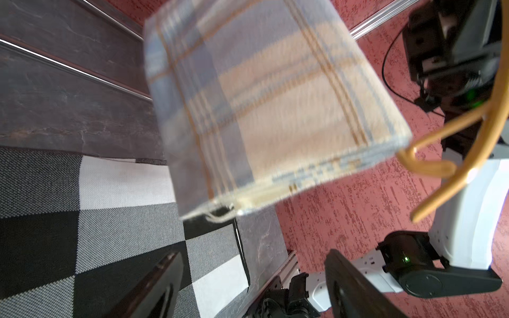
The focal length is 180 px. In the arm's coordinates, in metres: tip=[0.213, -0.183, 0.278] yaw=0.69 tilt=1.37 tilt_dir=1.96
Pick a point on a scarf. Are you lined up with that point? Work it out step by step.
Scarf: at (262, 110)
Spot straight below the gripper: (59, 297)
Error right in the picture ≈ -0.010 m (measured parallel to the ground, though from here the point appears right of the landing spot)
Error up in the picture ≈ 0.102 m
Picture right, in the arm's axes = (cos(yaw), sin(yaw)) = (cos(0.69), sin(0.69)) = (0.771, 0.637)
Picture up, in the arm's axes = (-sin(yaw), cos(yaw)) = (-0.637, 0.771)
Move = error right · picture right + error up · picture up = -0.010 · (0.771, 0.637) + 0.102 · (-0.637, 0.771) = (-0.073, 0.072) m
Goal = tip + move = (0.213, -0.183) + (-0.073, 0.072) = (0.140, -0.111) m
Length of the move = √((-0.073)² + 0.072²) = 0.103 m
Lined up (within 0.02 m)? 0.103 ≥ 0.02, so no
